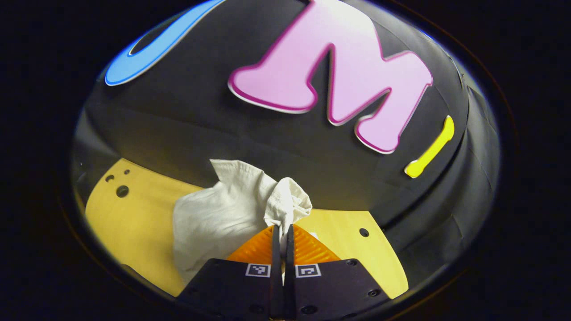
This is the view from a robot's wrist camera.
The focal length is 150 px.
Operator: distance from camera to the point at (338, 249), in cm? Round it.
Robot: approx. 34 cm
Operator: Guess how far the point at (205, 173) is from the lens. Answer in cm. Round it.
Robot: approx. 26 cm
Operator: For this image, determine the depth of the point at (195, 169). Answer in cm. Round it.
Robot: approx. 25 cm
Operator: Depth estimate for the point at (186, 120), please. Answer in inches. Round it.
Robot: approx. 7 in
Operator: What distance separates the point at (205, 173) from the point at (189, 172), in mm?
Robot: approx. 44 mm
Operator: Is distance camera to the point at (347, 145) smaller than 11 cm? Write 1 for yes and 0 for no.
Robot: 0
